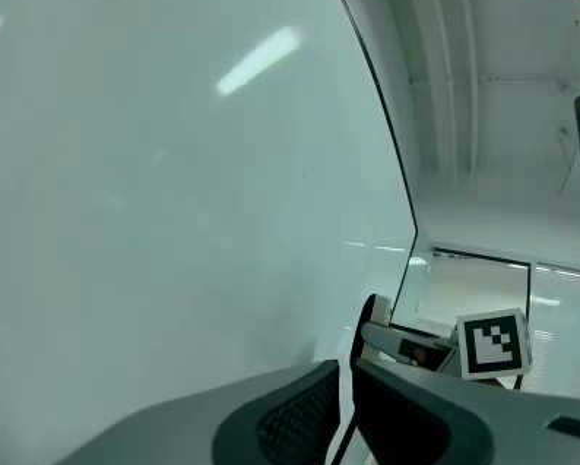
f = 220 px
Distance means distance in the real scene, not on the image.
Give me the direct distance from point (x=526, y=350) to point (x=322, y=113). 391 millimeters.
how far is it point (x=475, y=165) to point (x=370, y=110) 2438 millimeters.
I need to know: is point (x=266, y=79) over 430 millimeters from the camera? Nope.
Which object lies further away from the lens, point (x=151, y=385) or point (x=370, y=110)? Point (x=370, y=110).
From where this photo was taken, how far away is point (x=475, y=165)? 1900 millimeters.
Determine the distance from point (x=151, y=385) to point (x=170, y=388). 21 millimeters.
Is point (x=170, y=388) out past 90 millimeters from the camera? Yep.
